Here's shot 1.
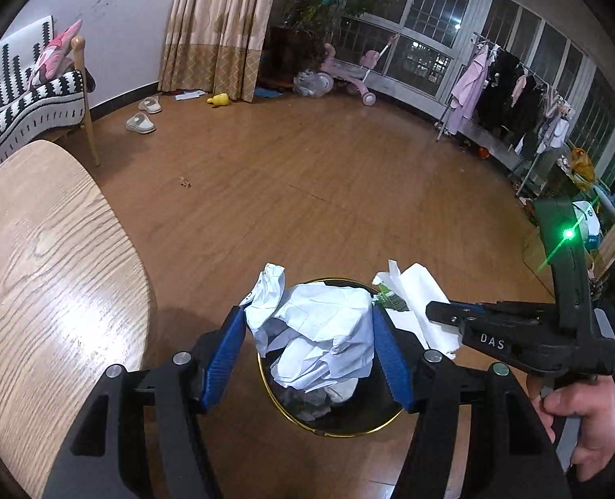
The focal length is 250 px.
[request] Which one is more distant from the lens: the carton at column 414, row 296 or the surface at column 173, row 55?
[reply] The surface at column 173, row 55
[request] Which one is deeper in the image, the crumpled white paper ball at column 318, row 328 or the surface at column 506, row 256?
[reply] The surface at column 506, row 256
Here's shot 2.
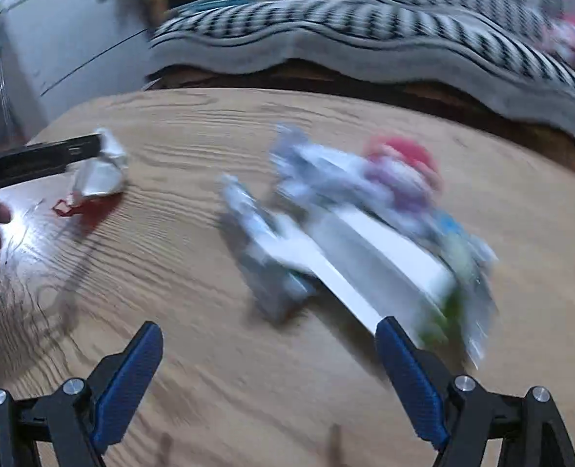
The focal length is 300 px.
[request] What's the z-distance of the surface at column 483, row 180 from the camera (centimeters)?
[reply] 24.9 centimetres
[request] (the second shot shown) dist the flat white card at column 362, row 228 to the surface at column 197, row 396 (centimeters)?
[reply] 14.0 centimetres
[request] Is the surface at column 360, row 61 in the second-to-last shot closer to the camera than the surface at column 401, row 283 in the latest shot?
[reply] Nope
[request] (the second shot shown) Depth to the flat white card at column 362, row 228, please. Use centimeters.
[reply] 17.6 centimetres
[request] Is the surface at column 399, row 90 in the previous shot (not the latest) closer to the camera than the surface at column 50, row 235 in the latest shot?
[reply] Nope
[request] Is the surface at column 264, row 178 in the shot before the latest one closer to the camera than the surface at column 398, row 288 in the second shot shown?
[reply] Nope
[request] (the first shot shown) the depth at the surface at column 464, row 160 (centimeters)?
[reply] 194.2 centimetres
